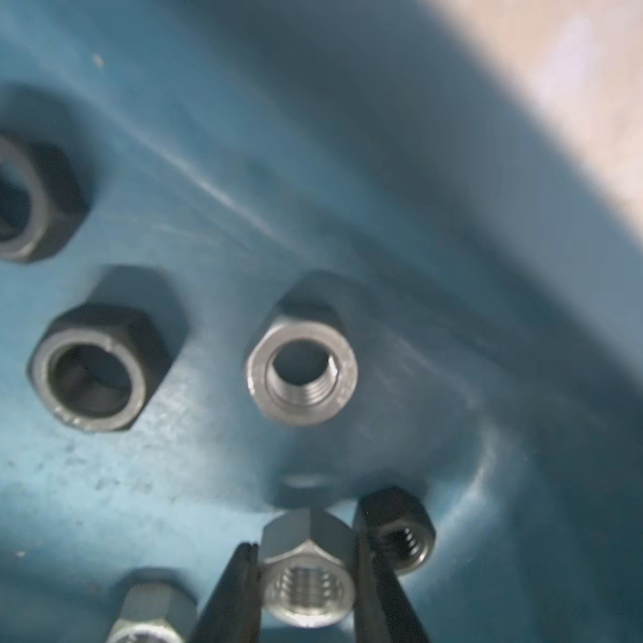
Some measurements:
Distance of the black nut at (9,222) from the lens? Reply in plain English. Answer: I'd estimate 7.4 cm.
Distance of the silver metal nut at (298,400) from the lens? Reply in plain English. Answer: I'd estimate 9.0 cm.
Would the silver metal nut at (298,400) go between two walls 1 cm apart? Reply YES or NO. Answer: NO
